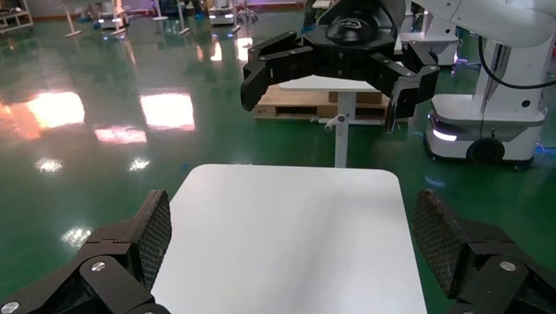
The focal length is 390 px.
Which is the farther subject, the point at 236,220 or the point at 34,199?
the point at 34,199

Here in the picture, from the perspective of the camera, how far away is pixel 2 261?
1.662m

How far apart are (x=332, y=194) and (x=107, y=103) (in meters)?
2.823

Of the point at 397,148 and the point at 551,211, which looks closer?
the point at 551,211

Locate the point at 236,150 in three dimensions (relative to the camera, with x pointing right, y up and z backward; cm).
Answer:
(-27.9, 4.1, -254.5)

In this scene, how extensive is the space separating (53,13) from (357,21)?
22.810 ft

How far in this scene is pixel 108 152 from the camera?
8.234 ft

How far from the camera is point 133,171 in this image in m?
2.317

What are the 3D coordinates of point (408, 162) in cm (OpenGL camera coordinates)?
(69.9, -3.4, -210.1)

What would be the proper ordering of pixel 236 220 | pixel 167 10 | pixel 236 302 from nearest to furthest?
pixel 236 302 → pixel 236 220 → pixel 167 10

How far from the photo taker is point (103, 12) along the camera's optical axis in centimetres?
552.7

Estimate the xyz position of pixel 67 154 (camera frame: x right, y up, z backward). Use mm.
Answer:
(-1390, 15, -2473)

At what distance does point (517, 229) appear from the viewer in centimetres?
164.4

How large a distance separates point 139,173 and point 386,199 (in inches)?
70.65

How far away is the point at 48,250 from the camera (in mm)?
1740

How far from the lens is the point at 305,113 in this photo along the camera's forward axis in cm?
297.0

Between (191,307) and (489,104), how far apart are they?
1.887 metres

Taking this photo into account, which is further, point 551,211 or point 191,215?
point 551,211

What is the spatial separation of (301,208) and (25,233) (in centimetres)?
167.5

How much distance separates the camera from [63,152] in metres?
2.502

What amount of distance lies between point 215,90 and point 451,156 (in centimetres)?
211.9

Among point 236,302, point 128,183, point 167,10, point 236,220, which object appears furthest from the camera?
point 167,10

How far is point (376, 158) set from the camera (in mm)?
2141
